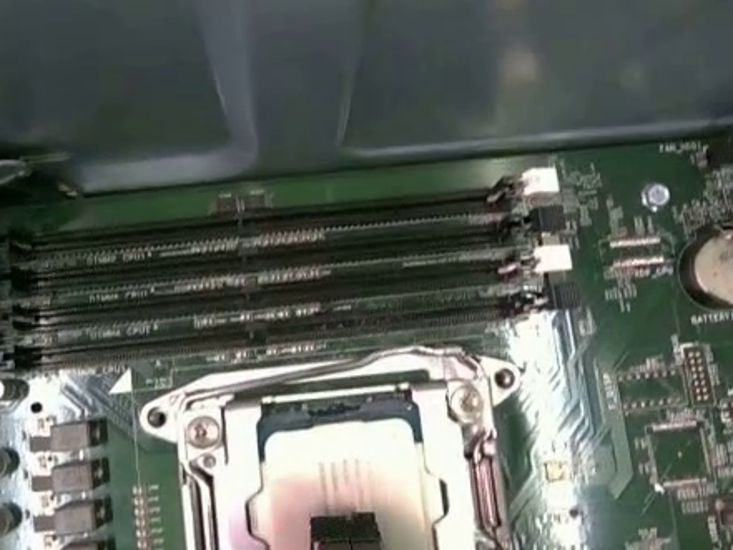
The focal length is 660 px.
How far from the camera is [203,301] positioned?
0.574 feet

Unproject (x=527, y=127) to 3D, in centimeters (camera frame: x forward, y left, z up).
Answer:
(18.1, -4.3, 3.9)

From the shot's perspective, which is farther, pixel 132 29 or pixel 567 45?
pixel 567 45

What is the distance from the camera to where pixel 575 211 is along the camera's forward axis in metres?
0.20

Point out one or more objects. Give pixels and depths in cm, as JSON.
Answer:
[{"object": "cpu cover", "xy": [444, 378], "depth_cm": 17.8}]

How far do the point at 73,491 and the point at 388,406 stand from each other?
0.08 m

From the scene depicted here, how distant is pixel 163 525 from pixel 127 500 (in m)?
0.01

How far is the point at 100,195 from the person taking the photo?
18.0 centimetres

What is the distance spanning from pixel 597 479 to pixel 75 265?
15.3 centimetres

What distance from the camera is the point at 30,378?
0.554 feet

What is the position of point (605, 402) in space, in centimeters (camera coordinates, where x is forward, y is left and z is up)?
(18.6, -6.5, -3.5)

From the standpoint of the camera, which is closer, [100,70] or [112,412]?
[100,70]

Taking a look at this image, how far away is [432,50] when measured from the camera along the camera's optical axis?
131mm

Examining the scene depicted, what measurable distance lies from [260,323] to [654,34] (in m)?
0.11

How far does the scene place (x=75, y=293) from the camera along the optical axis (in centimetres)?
17.3

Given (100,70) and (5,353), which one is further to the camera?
(5,353)

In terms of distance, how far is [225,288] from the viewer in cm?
17.7

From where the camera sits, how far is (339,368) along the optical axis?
17.5 cm
